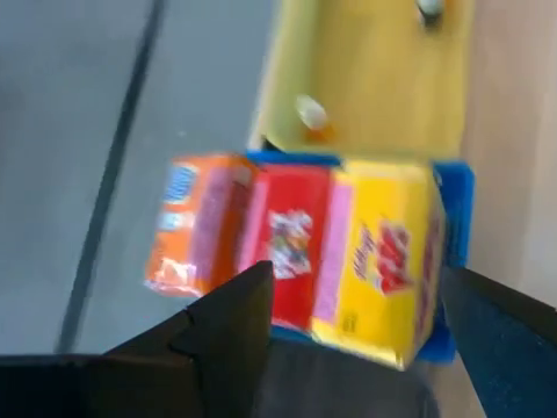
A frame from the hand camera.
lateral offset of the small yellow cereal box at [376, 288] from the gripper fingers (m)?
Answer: right by 0.010 m
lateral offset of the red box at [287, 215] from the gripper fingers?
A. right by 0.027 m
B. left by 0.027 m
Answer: B. left by 0.027 m
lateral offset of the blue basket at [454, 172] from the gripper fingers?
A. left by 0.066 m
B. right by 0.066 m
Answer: B. right by 0.066 m
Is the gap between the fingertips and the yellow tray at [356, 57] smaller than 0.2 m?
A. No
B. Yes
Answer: A. No
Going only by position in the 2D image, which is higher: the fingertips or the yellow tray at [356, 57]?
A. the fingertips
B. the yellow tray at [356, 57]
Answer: B. the yellow tray at [356, 57]
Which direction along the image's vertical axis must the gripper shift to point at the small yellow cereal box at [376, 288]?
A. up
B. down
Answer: B. down
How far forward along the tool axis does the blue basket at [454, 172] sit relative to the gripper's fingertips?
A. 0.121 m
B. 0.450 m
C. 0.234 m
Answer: A. 0.121 m
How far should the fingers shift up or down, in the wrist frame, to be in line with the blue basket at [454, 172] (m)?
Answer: up by 0.002 m
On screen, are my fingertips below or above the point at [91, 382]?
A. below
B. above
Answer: B. above
